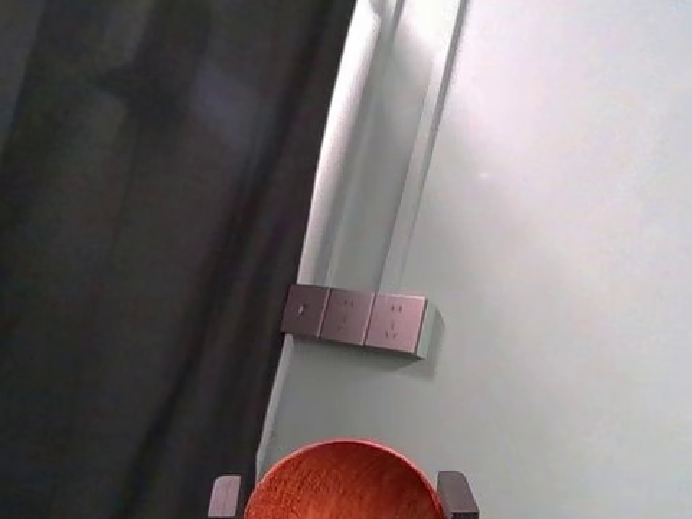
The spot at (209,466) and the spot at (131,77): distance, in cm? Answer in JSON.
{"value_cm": 62.4}
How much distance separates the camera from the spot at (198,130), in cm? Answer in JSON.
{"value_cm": 92.2}
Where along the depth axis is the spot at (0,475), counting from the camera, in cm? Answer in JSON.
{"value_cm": 72.5}
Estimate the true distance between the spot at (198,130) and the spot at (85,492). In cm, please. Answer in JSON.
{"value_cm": 58.9}
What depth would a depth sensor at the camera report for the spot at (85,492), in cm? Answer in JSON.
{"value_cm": 79.5}
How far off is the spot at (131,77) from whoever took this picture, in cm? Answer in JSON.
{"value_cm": 84.4}
